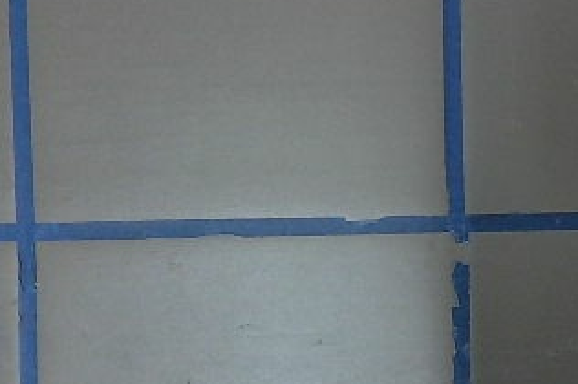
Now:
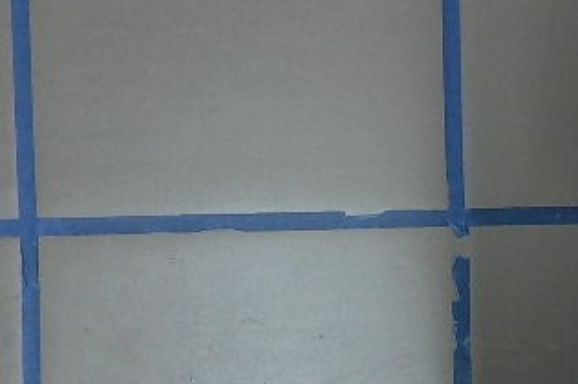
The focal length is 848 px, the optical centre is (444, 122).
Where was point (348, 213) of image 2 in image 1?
[347, 218]
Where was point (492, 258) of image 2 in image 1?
[492, 264]
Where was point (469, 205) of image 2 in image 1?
[468, 211]
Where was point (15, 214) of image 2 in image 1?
[13, 219]
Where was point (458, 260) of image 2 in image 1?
[457, 266]
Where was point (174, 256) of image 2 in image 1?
[173, 262]
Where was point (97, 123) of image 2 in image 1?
[96, 127]
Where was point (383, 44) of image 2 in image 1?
[383, 49]
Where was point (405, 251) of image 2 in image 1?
[404, 257]
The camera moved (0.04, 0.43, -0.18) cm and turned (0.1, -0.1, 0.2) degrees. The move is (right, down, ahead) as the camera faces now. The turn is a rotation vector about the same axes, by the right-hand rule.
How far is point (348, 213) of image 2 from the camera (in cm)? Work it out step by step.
Same point in image 1: (347, 218)
Lens distortion: small
With the camera's turn undone = (347, 218) rotated by (-0.1, 0.1, -0.2) degrees = (349, 220)
Disparity in y = 220 - 213 = 7 px, too small to triangulate
Estimated depth: about 47.4 cm
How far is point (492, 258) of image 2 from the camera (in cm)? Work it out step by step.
Same point in image 1: (492, 264)
Lens distortion: small
With the camera's turn undone = (492, 264) rotated by (-0.1, 0.1, -0.2) degrees = (494, 265)
Disparity in y = 265 - 258 = 7 px, too small to triangulate
Estimated depth: about 47.5 cm
